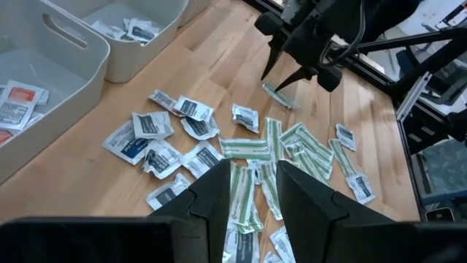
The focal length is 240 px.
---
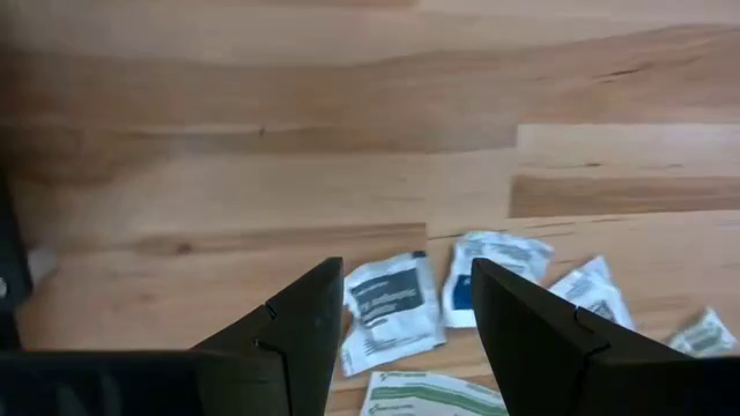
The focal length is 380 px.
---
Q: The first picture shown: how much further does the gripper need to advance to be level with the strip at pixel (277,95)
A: About 38.6 centimeters along the axis.
